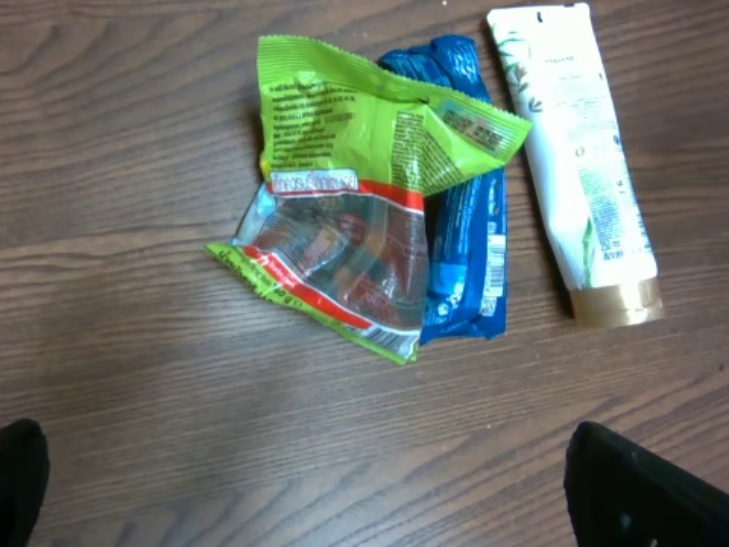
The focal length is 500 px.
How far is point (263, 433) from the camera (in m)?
0.291
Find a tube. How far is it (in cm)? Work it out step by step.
Pixel: (542, 32)
Edges: (533, 175), (622, 151)
Span in the image = sqrt((622 - 533)^2 + (175 - 151)^2) = 92 px
Actual span: about 5.4 cm
Depth = focal length * actual span / span in the image = 500 * 5.4 / 92 = 29.3 cm
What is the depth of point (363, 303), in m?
0.265
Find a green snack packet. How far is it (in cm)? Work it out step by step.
Pixel: (377, 137)
Edges: (290, 305), (398, 76)
Span in the image = sqrt((398 - 290)^2 + (305 - 76)^2) = 253 px
Actual span: about 12.7 cm
Depth = focal length * actual span / span in the image = 500 * 12.7 / 253 = 25.1 cm
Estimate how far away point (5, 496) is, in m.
0.082
